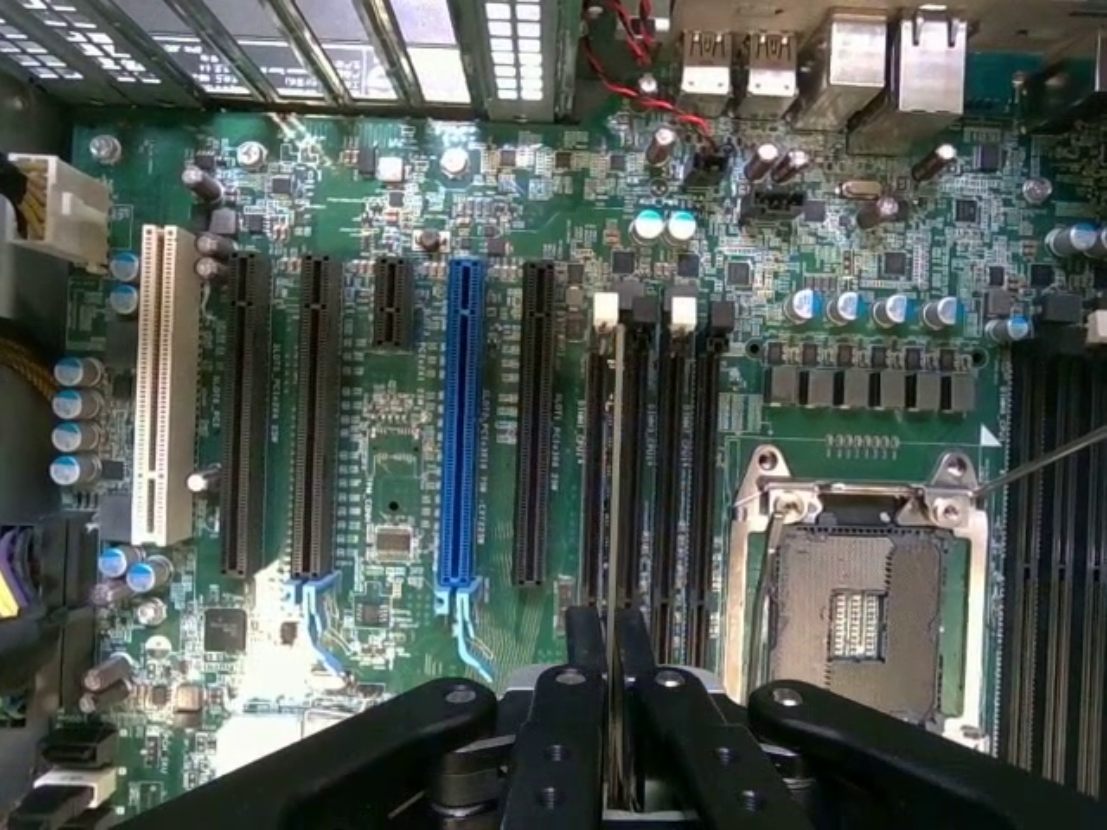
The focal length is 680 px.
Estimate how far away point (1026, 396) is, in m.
0.19
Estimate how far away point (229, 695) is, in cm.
19.5
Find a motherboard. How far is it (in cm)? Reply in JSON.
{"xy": [400, 521], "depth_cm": 19.6}
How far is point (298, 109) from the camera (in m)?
0.20
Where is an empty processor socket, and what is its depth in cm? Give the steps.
Location: (857, 606)
Opposite edges: (727, 591), (986, 599)
Size in pixels = sqrt((986 - 727)**2 + (599 - 591)**2) = 259 px
True size ~ 7.7 cm
Distance from the camera = focal length * true size / size in pixels = 680 * 7.7 / 259 = 20.2 cm
